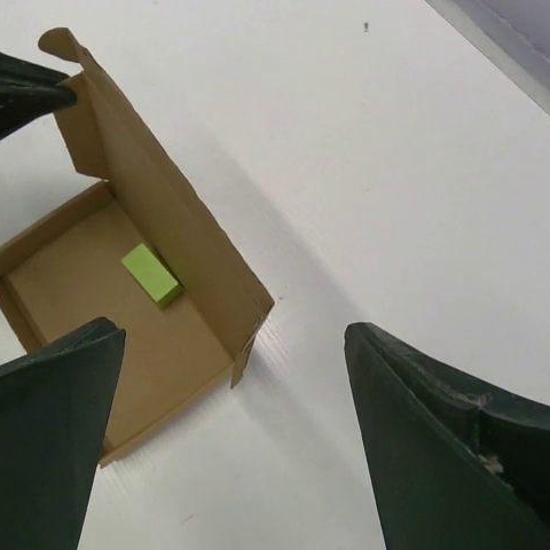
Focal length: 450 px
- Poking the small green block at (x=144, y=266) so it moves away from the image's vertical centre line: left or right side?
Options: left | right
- right
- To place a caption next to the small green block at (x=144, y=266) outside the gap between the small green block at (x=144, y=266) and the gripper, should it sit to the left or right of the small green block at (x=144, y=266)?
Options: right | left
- left
